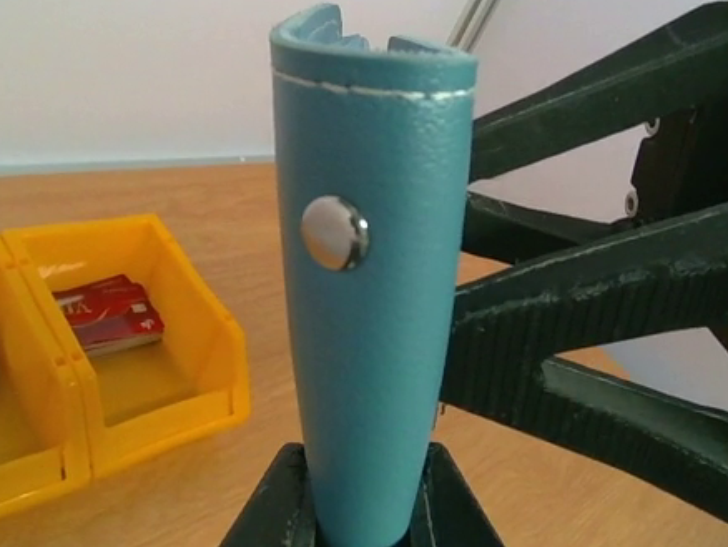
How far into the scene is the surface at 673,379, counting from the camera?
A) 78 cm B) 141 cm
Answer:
A
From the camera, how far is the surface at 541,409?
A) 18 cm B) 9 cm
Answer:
B
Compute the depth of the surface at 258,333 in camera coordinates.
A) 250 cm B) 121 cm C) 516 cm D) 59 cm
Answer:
D
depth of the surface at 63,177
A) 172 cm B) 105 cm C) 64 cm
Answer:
C
